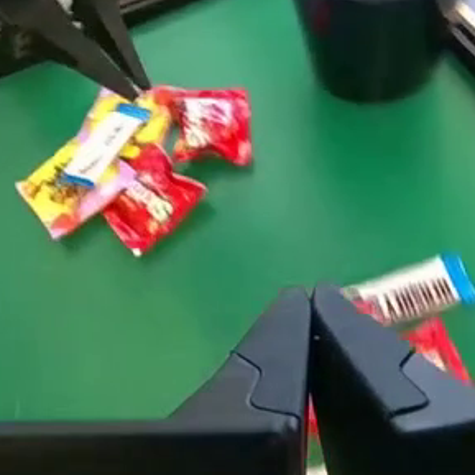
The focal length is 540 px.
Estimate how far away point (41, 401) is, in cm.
35.1
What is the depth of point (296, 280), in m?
0.37
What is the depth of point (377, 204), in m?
0.39
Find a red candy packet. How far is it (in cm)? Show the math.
Pixel: (150, 207)
Opposite edges: (118, 235), (173, 171)
Span in pixels = sqrt((173 - 118)**2 + (235 - 171)**2) = 84 px
Real span ~ 6.4 cm
Depth = focal length * real span / span in pixels = 540 * 6.4 / 84 = 41.1 cm
